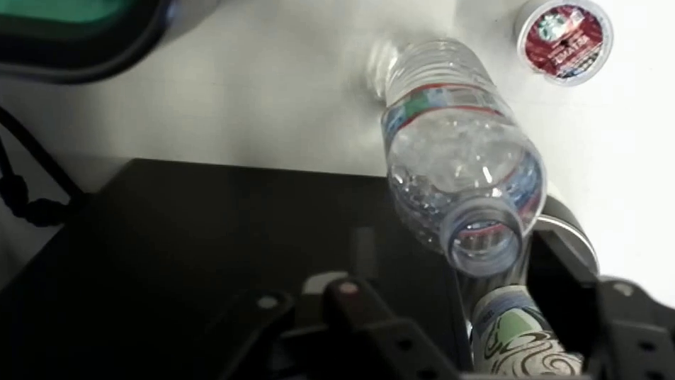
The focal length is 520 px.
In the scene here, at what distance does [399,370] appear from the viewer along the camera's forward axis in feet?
0.286

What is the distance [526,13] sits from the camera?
295mm

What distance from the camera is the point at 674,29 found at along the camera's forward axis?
0.317 metres

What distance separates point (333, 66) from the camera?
0.343 meters

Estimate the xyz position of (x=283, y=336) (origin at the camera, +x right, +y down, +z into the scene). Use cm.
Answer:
(-1.2, 3.2, 11.1)

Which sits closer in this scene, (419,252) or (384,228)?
(419,252)

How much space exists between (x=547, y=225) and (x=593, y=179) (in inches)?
2.42

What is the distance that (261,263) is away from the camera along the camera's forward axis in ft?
0.925

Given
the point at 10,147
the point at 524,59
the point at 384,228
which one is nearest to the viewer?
the point at 524,59

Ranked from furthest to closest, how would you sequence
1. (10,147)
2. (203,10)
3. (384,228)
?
1. (10,147)
2. (384,228)
3. (203,10)

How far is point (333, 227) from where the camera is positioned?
1.036 feet

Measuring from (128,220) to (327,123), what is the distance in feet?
0.467

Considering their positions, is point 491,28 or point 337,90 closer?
point 491,28

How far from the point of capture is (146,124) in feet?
1.232

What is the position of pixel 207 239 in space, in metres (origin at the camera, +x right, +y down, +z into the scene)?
(-0.074, 0.029, 0.301)

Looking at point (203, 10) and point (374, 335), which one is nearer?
point (374, 335)

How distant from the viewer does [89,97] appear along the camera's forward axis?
0.371m

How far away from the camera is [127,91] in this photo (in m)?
0.366

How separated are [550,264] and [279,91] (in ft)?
0.815

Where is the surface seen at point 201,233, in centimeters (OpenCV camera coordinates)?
(-7.9, 2.6, 30.7)

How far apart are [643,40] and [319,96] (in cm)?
20.8

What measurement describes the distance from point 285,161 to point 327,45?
3.51 inches

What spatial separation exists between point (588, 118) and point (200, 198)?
0.866ft
